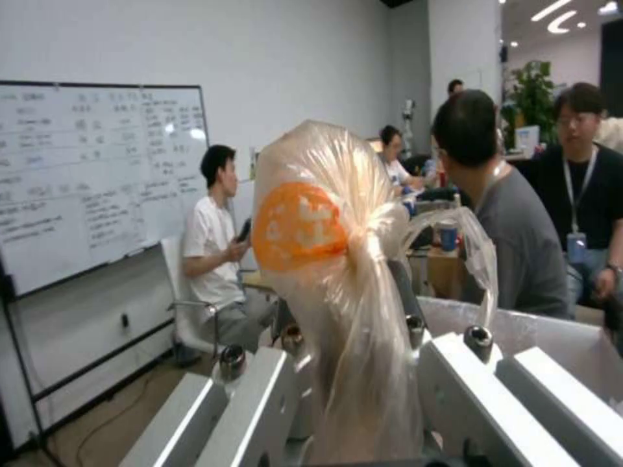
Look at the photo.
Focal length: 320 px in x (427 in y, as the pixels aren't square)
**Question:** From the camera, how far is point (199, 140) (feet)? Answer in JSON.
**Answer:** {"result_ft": 8.6}

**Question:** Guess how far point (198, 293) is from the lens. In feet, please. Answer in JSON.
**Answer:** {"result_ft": 5.9}

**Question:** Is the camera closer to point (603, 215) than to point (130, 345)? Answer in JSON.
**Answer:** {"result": true}

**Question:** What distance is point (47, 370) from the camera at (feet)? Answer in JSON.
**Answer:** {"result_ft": 6.6}

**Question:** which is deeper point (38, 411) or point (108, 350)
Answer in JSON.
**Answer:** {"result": "point (108, 350)"}

